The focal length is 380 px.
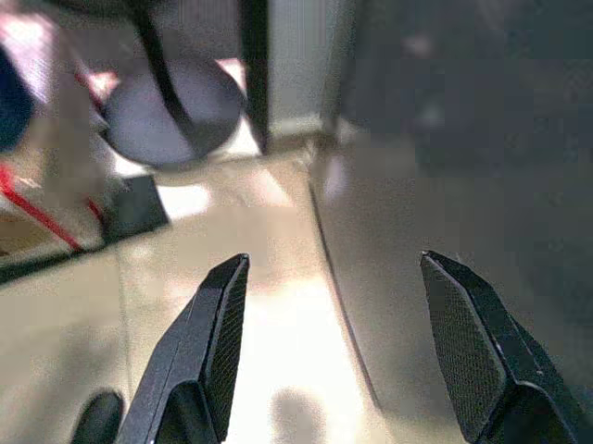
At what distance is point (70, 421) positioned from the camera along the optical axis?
2.085ft

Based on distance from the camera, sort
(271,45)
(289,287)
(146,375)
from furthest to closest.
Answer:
(289,287), (271,45), (146,375)

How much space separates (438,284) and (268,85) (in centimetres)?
66.9

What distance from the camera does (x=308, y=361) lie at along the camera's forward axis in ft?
2.29

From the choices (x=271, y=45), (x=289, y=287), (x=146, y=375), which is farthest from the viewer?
(x=289, y=287)

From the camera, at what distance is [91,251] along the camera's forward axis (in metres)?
0.78

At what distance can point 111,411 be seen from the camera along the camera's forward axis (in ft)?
2.02

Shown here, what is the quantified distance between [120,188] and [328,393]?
1.966ft

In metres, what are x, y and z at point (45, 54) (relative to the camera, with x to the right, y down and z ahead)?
(-0.434, -0.288, 0.655)

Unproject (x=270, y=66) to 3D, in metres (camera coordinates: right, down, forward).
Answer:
(-0.043, -0.272, 0.667)

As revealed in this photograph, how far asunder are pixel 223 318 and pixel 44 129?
64.5 cm

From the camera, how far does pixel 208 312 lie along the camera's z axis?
8.2 cm

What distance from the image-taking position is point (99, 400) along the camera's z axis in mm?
633

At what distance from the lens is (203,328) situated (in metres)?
0.08

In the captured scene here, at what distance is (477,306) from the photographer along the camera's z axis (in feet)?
0.27

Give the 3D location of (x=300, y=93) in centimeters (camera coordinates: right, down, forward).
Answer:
(1.3, -24.9, 74.7)

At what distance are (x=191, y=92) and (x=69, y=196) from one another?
410 mm

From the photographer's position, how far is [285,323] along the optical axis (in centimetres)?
73.2

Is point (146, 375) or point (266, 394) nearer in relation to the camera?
point (146, 375)

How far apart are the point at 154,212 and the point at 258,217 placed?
0.22m

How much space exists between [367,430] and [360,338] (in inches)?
6.08

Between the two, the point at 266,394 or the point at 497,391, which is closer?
the point at 497,391

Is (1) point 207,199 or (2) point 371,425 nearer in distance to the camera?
(2) point 371,425
